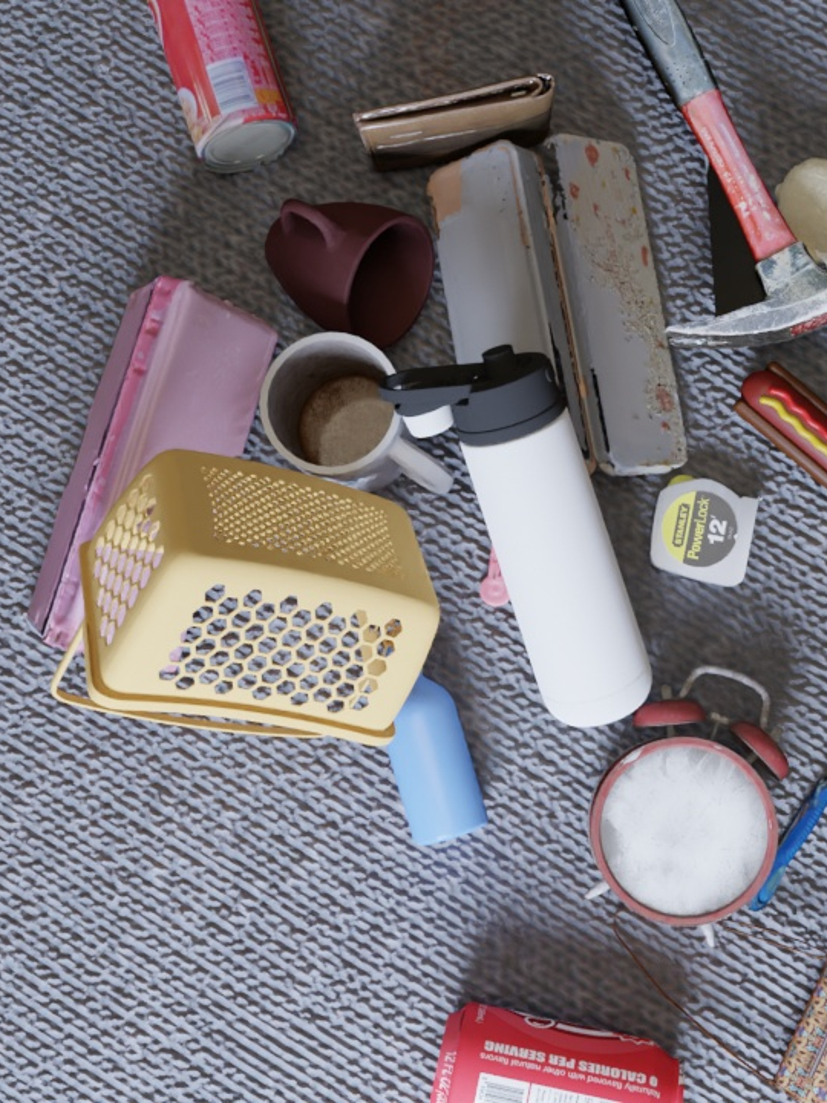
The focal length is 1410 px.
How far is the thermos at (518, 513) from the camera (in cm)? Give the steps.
Edge pixels: (453, 364), (634, 713)
Real span across the view ~ 23.0 cm
Apparent span = sqrt((634 - 453)**2 + (713 - 364)**2) = 393 px
Distance from the camera = focal length * real span / apparent span = 1410 * 23.0 / 393 = 82.5 cm
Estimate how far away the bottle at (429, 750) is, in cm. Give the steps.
Edge pixels: (418, 677), (463, 835)
Real span across the view ~ 10.1 cm
Apparent span = sqrt((463 - 418)**2 + (835 - 677)**2) = 164 px
Distance from the camera = focal length * real span / apparent span = 1410 * 10.1 / 164 = 86.8 cm
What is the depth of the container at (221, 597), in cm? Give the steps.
Edge pixels: (81, 566), (436, 637)
Real span across the view ~ 20.9 cm
Apparent span = sqrt((436 - 81)**2 + (637 - 566)**2) = 362 px
Distance from the camera = focal length * real span / apparent span = 1410 * 20.9 / 362 = 81.4 cm
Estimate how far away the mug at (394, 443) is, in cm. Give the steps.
Edge pixels: (271, 364), (451, 488)
Real span across the view ~ 13.3 cm
Apparent span = sqrt((451 - 271)**2 + (488 - 364)**2) = 219 px
Distance from the camera = focal length * real span / apparent span = 1410 * 13.3 / 219 = 85.6 cm
